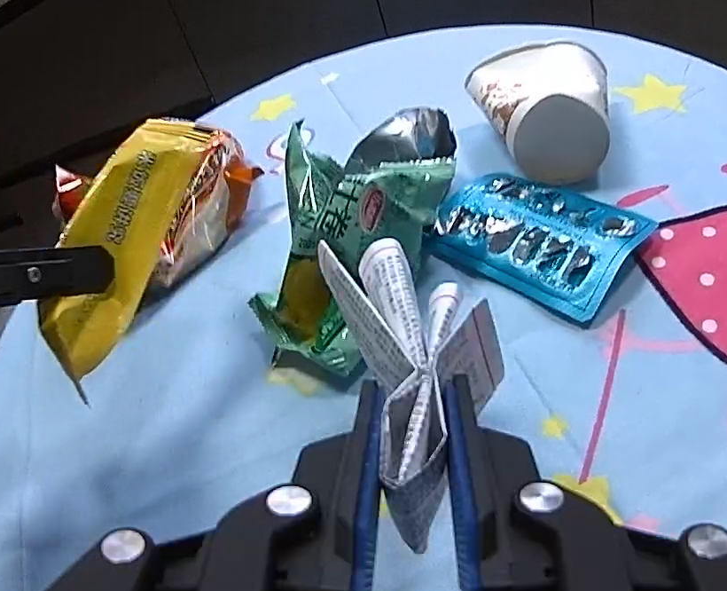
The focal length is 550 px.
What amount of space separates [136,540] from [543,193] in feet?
0.756

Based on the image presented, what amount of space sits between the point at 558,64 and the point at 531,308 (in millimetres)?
139

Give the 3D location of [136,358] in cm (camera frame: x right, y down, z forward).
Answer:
(-12.3, 3.5, 27.6)

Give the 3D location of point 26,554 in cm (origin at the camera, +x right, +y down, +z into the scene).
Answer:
(-16.6, 12.7, 20.6)

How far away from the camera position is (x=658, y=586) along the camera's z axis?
6.2 cm

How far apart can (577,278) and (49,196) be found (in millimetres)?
1265

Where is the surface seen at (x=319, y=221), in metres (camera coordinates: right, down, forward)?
(-0.017, -0.028, 0.210)

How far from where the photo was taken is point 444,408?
0.381 ft

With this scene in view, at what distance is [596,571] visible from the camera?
6.2 centimetres

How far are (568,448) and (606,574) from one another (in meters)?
0.123

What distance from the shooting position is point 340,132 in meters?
0.364

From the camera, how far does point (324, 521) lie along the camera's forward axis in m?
0.081

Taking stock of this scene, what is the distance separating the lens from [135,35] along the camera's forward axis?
2.702 feet

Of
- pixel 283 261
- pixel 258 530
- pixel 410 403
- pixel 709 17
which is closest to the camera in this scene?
pixel 258 530

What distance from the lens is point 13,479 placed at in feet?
0.789

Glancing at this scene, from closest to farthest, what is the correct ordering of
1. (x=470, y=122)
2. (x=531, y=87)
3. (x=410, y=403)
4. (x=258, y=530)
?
1. (x=258, y=530)
2. (x=410, y=403)
3. (x=531, y=87)
4. (x=470, y=122)

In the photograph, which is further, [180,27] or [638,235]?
[180,27]

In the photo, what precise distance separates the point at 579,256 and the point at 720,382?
3.09 inches

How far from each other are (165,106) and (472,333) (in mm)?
968

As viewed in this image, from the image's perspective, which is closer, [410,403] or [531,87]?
[410,403]

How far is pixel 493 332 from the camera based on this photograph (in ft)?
0.437

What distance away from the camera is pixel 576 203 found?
23.8cm

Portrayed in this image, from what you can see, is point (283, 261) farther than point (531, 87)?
Yes
